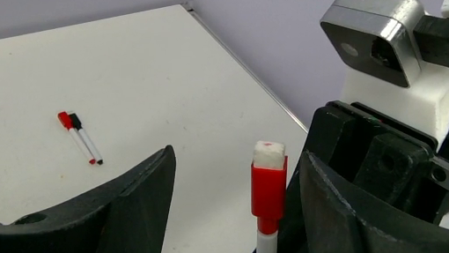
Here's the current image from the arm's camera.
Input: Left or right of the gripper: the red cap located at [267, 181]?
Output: From the hand's current position, the red cap located at [267, 181] is to the right.
